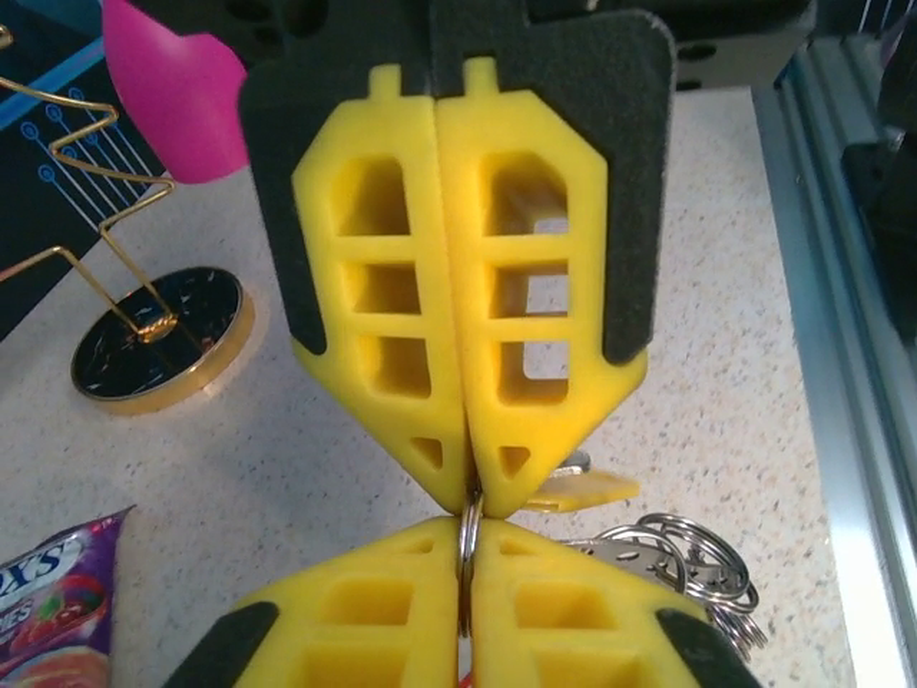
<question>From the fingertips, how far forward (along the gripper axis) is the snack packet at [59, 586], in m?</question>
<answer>0.147</answer>
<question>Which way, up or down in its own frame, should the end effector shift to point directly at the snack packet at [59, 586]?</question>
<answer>down</answer>
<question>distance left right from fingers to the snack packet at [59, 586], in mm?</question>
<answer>left by 234</answer>
